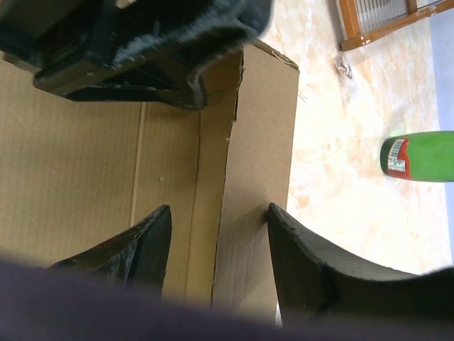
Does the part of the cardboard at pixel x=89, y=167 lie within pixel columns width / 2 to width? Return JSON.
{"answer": "no"}
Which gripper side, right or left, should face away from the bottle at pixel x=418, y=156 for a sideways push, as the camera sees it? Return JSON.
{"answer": "left"}
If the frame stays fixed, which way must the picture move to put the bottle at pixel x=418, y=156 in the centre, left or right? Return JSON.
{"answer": "left"}
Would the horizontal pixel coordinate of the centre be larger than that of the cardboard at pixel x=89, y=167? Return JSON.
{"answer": "yes"}
